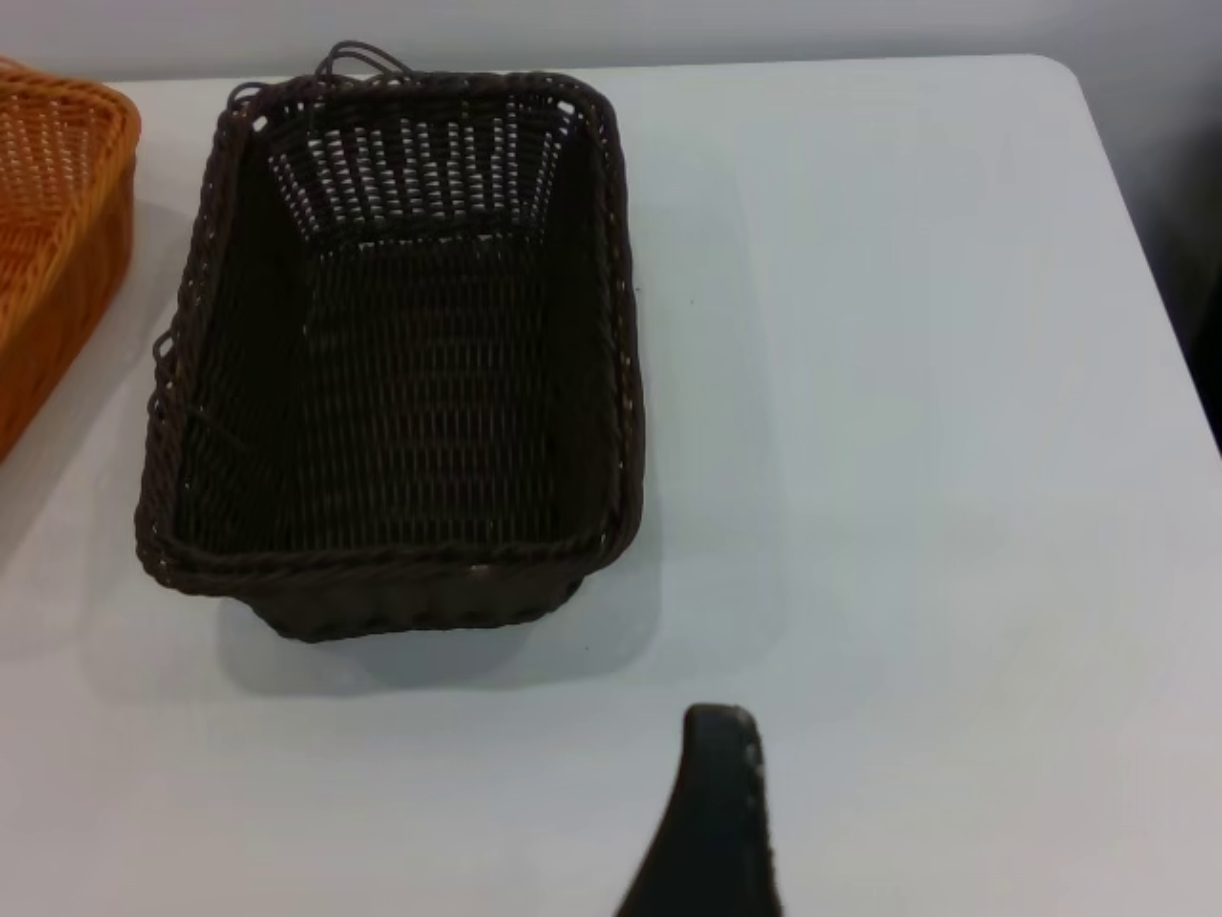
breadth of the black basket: 20.9 cm
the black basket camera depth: 60.4 cm
